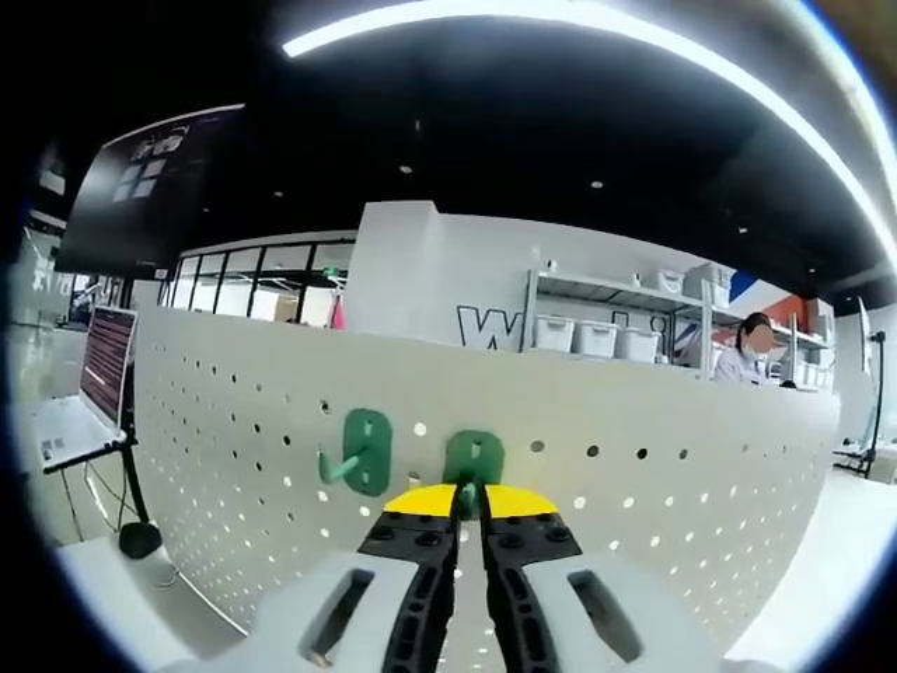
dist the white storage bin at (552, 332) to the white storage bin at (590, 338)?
28.8 centimetres
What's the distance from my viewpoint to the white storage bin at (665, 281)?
205.1 centimetres
